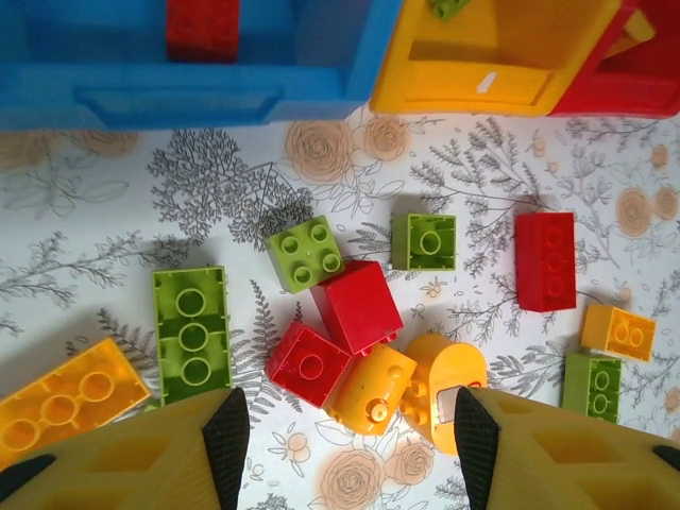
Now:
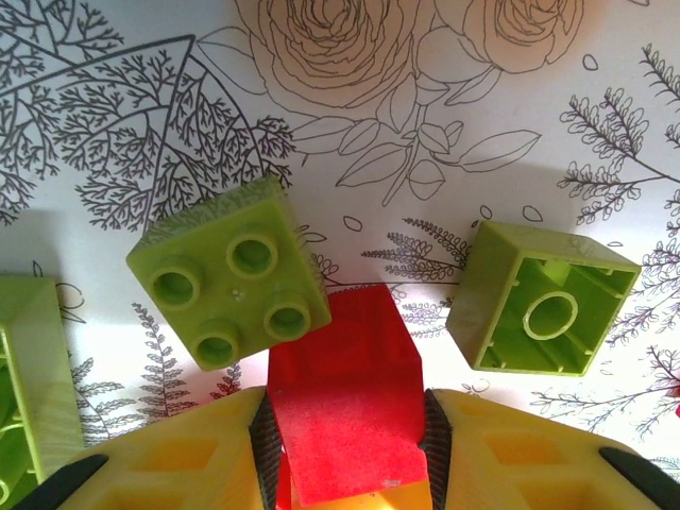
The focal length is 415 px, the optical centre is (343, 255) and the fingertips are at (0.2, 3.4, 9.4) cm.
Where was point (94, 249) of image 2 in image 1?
[233, 253]
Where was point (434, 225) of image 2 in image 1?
[374, 224]
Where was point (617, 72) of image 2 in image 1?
[424, 156]
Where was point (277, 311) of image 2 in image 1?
[328, 257]
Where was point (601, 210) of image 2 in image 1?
[440, 209]
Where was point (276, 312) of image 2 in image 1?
[327, 258]
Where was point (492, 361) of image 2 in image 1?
[414, 265]
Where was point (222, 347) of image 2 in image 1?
[306, 274]
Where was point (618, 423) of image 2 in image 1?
[498, 323]
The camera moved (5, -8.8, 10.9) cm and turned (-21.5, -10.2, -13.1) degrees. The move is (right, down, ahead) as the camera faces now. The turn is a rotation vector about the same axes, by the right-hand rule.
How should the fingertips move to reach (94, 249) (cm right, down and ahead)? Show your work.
Match in image 1: (233, 253)
Lens distortion: small
Without the rotation = (233, 253) rotated by (21.5, 10.2, 13.1) degrees = (326, 74)
Disparity in x = 326 − 94 = 232 px
Pixels from centre = 326 − 343 = -17 px
Depth = (focal length × move right − pixels from centre × move ahead) / disparity = (415 × 5 − (-17) × 10.9) / 232 = (2075 − (-185.3)) / 232 = 2260.3 / 232 = 9.7 cm
Right of the camera = (x − centre x) × depth / focal length = (94 − 343) × 9.7 / 415 = -5.8 cm
Down from the camera = (y − centre y) × depth / focal length = (249 − 255) × 9.7 / 415 = -0.1 cm
Offset = (right, down, depth) − fingertips = (-5.8, -0.1, 9.7) − (0.2, 3.4, 9.4) = (-6.0, -3.5, 0.3) cm
Between the fingers? no
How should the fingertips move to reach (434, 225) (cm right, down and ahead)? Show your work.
Match in image 1: (374, 224)
Lens distortion: small
Without the rotation = (374, 224) rotated by (21.5, 10.2, 13.1) degrees = (485, 70)
Disparity in y = 70 − 225 = -155 px
Pixels from centre = 70 − 255 = -185 px
Depth = (focal length × move down − pixels from centre × move ahead) / disparity = (415 × (-8.8) − (-185) × 10.9) / (-155) = (-3652 − (-2016.5)) / (-155) = -1635.5 / (-155) = 10.6 cm
Right of the camera = (x − centre x) × depth / focal length = (434 − 343) × 10.6 / 415 = 2.3 cm
Down from the camera = (y − centre y) × depth / focal length = (225 − 255) × 10.6 / 415 = -0.8 cm
Offset = (right, down, depth) − fingertips = (2.3, -0.8, 10.6) − (0.2, 3.4, 9.4) = (2.1, -4.2, 1.2) cm
Between the fingers? no
